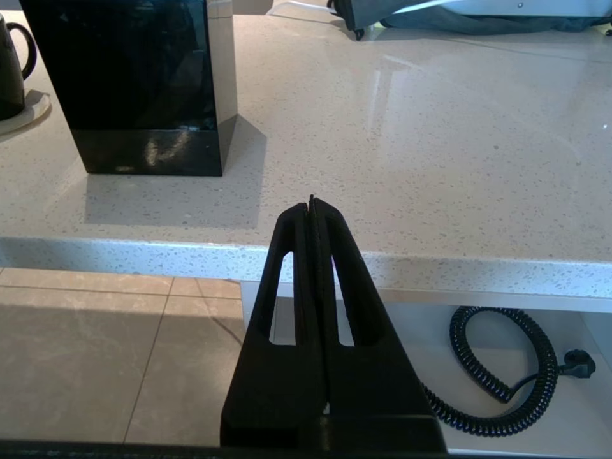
The distance from the camera to the point at [590, 77] is 56.9 centimetres.
The distance from the camera to the point at [81, 430] is 101.6 centimetres.
The distance from the camera to the point at [472, 220] is 34.8 centimetres.
The distance from the camera to the point at [553, 398] is 67.2 centimetres.
The distance from the camera to the point at [575, 155] is 42.5 centimetres.
